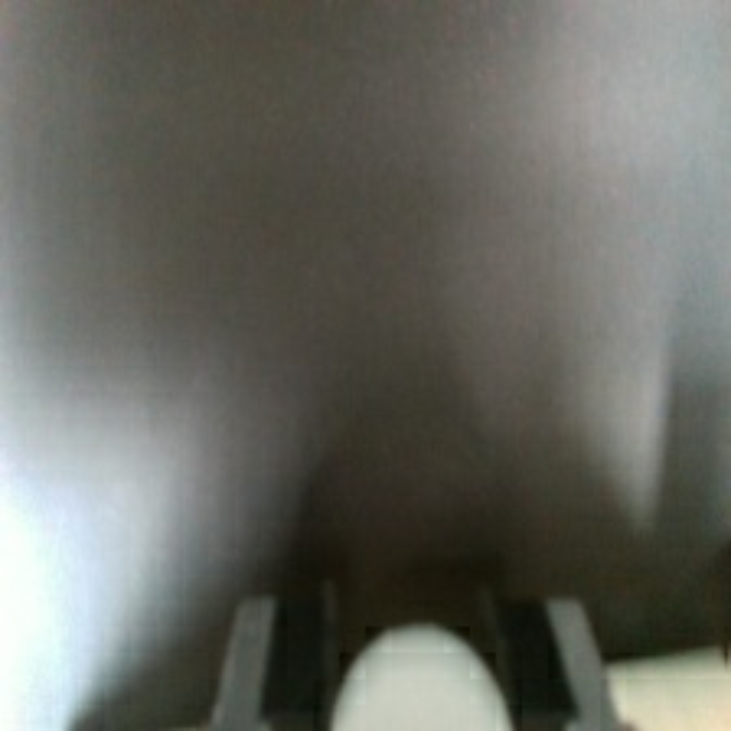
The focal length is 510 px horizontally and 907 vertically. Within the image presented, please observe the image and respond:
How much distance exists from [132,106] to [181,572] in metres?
0.042

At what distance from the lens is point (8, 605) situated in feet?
0.274

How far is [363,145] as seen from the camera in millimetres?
71

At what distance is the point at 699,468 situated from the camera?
87mm

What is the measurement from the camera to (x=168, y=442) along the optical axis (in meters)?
0.079

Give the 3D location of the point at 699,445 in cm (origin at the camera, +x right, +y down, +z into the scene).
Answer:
(5.5, 0.8, 8.6)

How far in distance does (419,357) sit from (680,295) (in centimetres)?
4.0

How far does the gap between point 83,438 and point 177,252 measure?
0.075 feet

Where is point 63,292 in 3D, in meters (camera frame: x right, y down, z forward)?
(-0.043, -0.005, 0.073)

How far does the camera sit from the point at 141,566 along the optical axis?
0.084 metres

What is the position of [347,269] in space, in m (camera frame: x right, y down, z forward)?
(-0.003, -0.007, 0.075)

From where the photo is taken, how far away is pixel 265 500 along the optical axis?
0.083 m

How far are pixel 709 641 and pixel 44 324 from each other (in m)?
0.116

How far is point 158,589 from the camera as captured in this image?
85mm

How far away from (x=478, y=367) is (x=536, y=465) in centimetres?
1.5

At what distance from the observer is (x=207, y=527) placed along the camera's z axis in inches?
3.26

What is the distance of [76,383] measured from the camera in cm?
7.6

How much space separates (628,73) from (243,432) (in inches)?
2.47
